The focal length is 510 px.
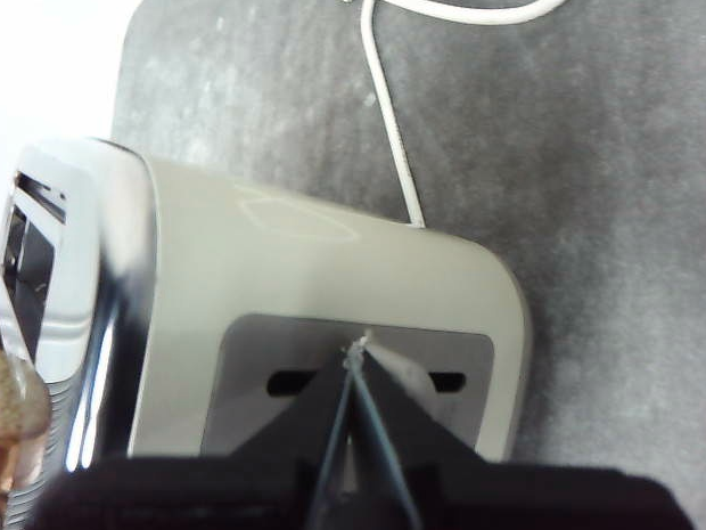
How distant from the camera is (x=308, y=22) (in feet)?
1.396

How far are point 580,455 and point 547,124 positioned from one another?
14.6 cm

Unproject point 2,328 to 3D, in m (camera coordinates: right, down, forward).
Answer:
(-0.157, 0.029, 0.234)

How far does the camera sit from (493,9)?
0.867 feet

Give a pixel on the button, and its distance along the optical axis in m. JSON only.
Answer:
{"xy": [408, 373], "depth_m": 0.162}

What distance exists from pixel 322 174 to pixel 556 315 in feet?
0.686

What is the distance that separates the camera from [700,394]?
0.179 meters

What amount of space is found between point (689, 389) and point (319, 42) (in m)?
0.348

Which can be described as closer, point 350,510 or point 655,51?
point 350,510

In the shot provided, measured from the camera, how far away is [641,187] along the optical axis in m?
0.203

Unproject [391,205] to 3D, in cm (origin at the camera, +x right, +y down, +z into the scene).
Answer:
(2.4, -3.7, 31.6)

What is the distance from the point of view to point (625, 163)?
0.209 meters

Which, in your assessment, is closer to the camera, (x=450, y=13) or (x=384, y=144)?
(x=450, y=13)

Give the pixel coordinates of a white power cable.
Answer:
[388,115]

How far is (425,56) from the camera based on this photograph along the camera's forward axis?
0.310m

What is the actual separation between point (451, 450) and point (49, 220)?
15.5 centimetres

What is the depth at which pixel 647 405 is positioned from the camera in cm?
19.1

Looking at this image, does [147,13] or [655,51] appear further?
[147,13]

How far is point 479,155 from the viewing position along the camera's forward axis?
26.8 cm
